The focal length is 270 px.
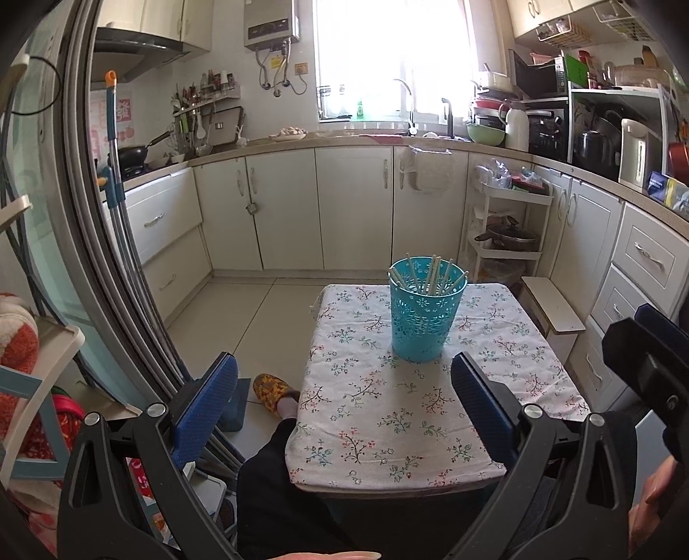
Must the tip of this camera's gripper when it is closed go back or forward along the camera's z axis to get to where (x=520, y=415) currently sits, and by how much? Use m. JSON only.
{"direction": "back", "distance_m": 0.069}

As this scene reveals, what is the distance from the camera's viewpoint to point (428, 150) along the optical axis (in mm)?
1049

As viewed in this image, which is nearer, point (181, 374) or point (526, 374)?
point (526, 374)

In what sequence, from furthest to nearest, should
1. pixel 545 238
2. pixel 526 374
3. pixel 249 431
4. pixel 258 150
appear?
1. pixel 258 150
2. pixel 545 238
3. pixel 249 431
4. pixel 526 374

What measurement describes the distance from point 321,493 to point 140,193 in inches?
47.38

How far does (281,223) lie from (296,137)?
18.95 inches

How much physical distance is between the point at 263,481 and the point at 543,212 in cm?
138.9

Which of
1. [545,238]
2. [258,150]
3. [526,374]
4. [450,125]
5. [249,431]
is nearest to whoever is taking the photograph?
[526,374]

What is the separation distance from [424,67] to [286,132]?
3.445 ft

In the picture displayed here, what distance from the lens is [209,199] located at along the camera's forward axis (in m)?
1.295

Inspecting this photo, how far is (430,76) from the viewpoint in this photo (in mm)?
1317

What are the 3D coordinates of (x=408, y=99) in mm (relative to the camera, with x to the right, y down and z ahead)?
(431, -1195, 1413)

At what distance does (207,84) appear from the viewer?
1.294m

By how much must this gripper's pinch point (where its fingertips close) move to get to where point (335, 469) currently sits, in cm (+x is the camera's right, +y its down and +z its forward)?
(-1.0, 21.6, 15.7)

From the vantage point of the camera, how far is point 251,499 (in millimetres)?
260

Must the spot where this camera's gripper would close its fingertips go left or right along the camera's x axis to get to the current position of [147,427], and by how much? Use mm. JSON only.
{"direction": "left", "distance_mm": 58}

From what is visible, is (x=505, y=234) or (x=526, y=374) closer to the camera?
(x=526, y=374)

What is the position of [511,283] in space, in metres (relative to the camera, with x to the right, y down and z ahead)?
(0.848, 0.015, 1.144)

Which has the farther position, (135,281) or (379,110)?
(379,110)

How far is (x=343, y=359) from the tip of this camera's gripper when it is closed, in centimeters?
35.6

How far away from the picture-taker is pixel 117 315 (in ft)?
0.963

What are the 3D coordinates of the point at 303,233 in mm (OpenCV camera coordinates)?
(-206, -247, 1372)

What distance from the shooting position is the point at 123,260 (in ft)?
1.345

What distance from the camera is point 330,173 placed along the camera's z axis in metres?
1.192

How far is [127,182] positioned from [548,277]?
1.902 m

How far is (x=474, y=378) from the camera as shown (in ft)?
0.286

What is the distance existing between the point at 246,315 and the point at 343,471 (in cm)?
110.4
